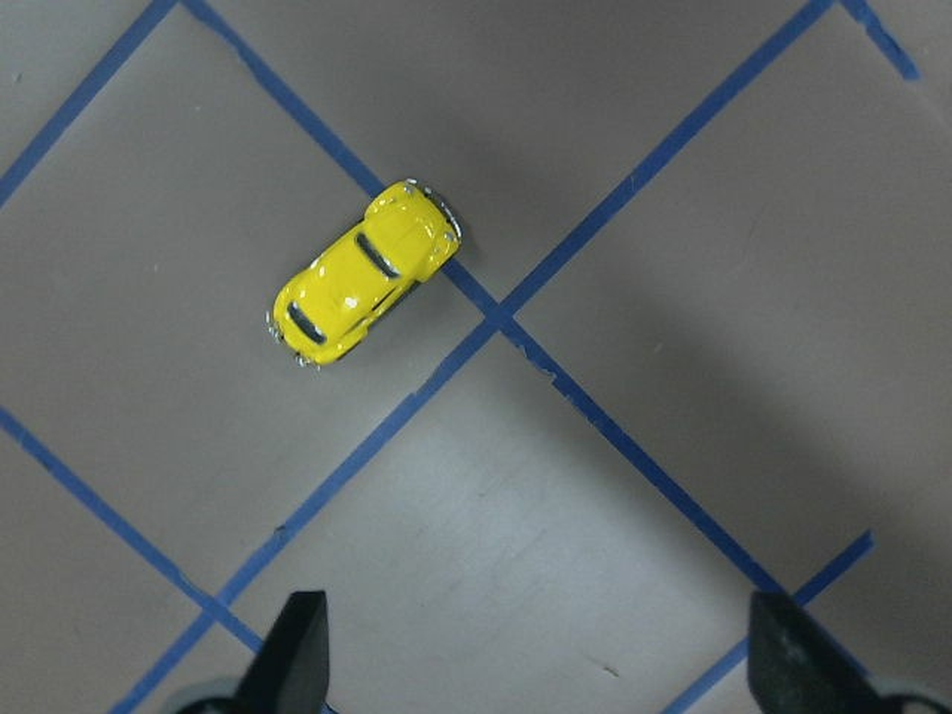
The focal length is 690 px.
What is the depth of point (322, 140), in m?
0.347
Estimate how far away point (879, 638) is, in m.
0.385
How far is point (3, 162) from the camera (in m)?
0.350
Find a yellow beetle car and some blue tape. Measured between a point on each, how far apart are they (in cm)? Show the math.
Yellow beetle car: at (408, 234), depth ~ 33.0 cm
Blue tape: at (31, 162), depth ~ 35.0 cm
Offset in the image plane ~ 19.9 cm
Depth offset = 35.0 - 33.0 = 2.0 cm
Straight-line distance = sqrt(offset in the image plane**2 + depth offset**2) = sqrt(19.9**2 + 2.0**2) = 20.0 cm
